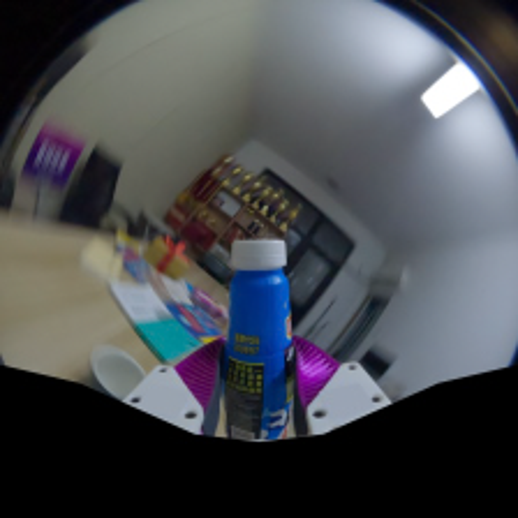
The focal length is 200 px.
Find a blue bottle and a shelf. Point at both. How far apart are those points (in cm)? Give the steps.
Blue bottle: at (257, 331), depth ≈ 10.0 cm
Shelf: at (232, 204), depth ≈ 339.0 cm
Difference in the image plane ≈ 107.1 cm
Depth difference = 339.0 - 10.0 = 329.0 cm
Straight-line distance = √(difference in the image plane² + depth difference²) = √(107.1² + 329.0²) = 346.0 cm
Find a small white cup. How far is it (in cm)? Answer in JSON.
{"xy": [116, 371], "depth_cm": 15.8}
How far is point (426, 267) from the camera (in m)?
2.343
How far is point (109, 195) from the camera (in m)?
1.291
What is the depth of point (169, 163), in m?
2.218
